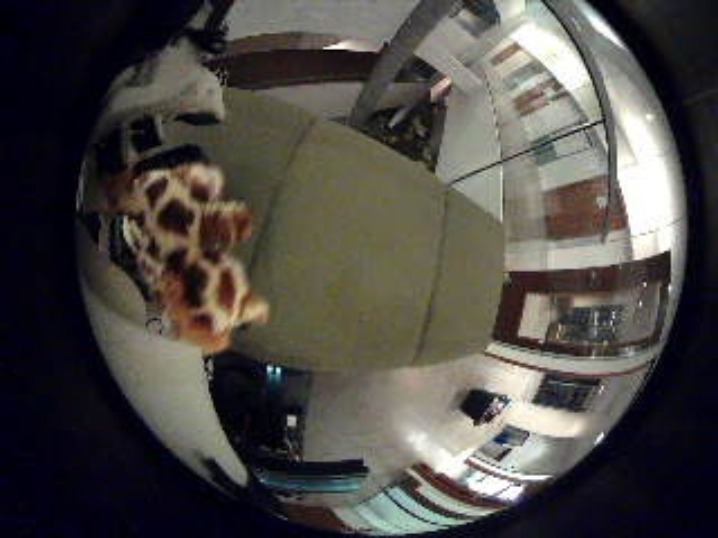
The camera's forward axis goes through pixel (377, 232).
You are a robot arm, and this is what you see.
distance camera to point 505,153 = 83.9 in
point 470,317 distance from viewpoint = 25.2 in
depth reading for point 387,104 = 196.1 in
